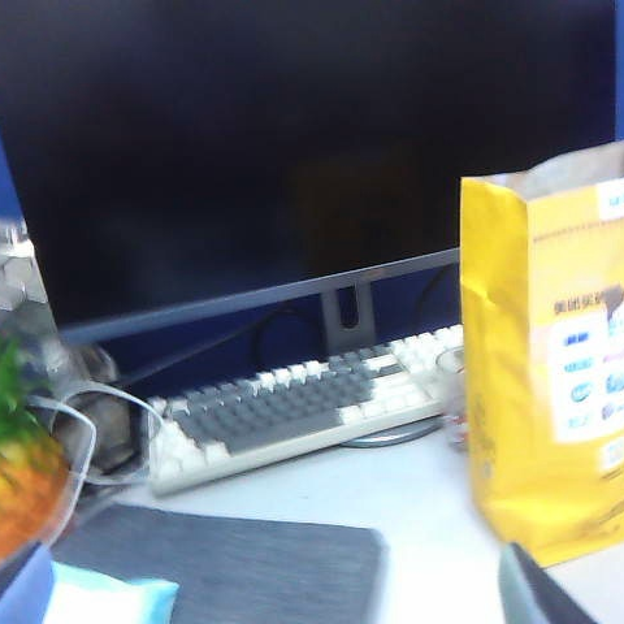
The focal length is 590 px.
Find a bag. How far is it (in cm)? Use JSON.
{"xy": [592, 338], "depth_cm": 36.9}
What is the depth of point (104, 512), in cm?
53.9
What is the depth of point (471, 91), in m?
0.601
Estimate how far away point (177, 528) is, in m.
0.500
